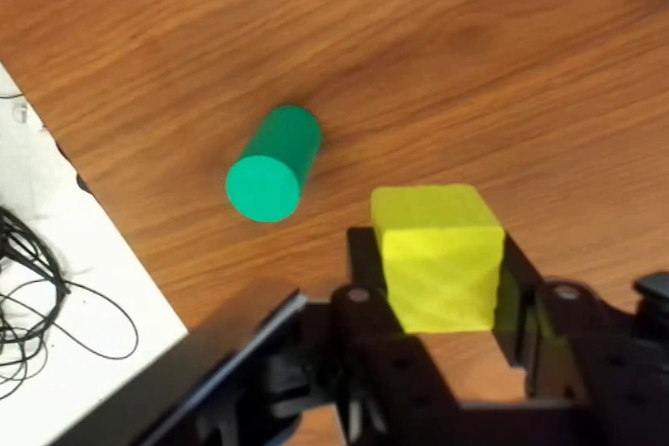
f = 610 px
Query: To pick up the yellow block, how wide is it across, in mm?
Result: ~30 mm.
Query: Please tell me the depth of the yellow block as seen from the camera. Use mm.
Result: ~150 mm.
